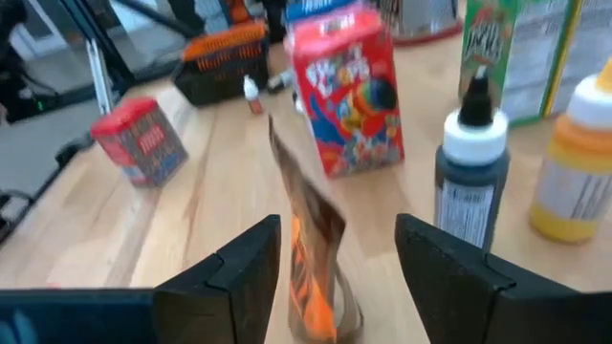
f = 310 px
Work out how far left or right the black basket seen at <207, 76> is from the claw.
A: left by 0.157 m
B: right by 0.157 m

A

With respect to the gripper, is the yellow-capped orange squeeze bottle seen at <568, 209> located on the left or on the right?
A: left
B: right

B

How far does the hand have to reach forward to get level with the yellow-capped orange squeeze bottle seen at <568, 209>?
A: 0.036 m
B: 0.022 m
C: 0.097 m
D: 0.059 m

D

Going 0.78 m along the direction the fingers point: short of the black basket seen at <207, 76> still?
A: No
B: Yes

A

